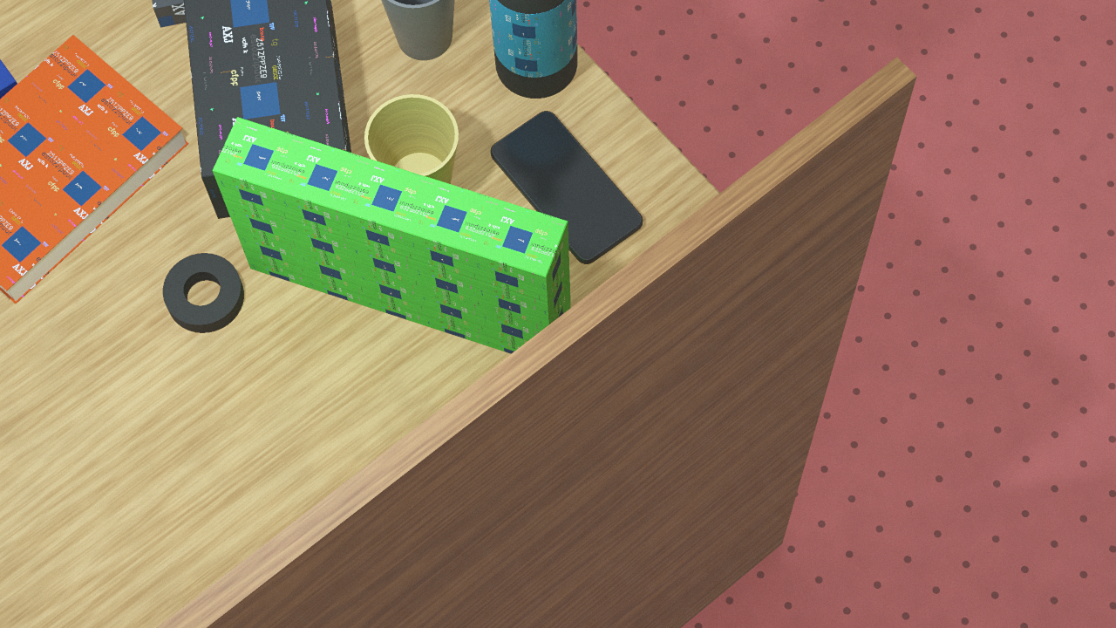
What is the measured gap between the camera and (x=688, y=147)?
2.688 meters

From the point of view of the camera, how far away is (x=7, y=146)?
1857mm

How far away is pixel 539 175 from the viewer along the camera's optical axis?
6.104 feet

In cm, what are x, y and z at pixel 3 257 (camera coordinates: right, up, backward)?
(-48.5, 4.9, -181.5)

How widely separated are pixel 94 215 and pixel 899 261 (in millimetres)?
1147

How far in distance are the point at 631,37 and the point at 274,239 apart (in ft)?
3.601

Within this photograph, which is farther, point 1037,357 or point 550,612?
point 1037,357

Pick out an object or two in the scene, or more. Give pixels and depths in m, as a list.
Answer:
- box (263, 74): 1.818 m

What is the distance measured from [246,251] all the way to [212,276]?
1.79 inches

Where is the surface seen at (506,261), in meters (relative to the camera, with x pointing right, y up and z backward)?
(-0.040, 0.041, -1.623)

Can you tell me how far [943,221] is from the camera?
2641 mm

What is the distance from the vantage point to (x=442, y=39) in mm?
1890

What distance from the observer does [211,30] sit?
6.023 ft

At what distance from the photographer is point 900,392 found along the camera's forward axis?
2554 mm

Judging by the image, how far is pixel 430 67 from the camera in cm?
191.4

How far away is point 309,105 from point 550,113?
22.4 centimetres

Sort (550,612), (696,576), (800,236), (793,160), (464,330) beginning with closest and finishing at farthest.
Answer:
(793,160), (800,236), (464,330), (550,612), (696,576)

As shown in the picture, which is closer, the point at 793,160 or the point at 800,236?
the point at 793,160
